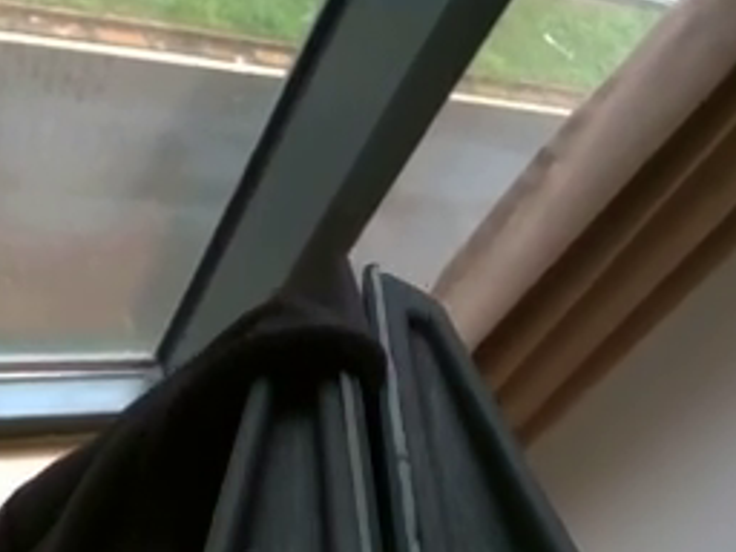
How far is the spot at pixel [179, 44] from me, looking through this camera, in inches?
41.3 in

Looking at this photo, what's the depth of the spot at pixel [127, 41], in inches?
40.1 in

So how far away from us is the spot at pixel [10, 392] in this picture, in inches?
53.0 in

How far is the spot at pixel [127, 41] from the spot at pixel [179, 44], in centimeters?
5.9 cm

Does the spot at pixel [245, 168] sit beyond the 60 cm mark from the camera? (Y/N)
Y

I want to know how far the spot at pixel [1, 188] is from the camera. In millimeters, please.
1131 mm

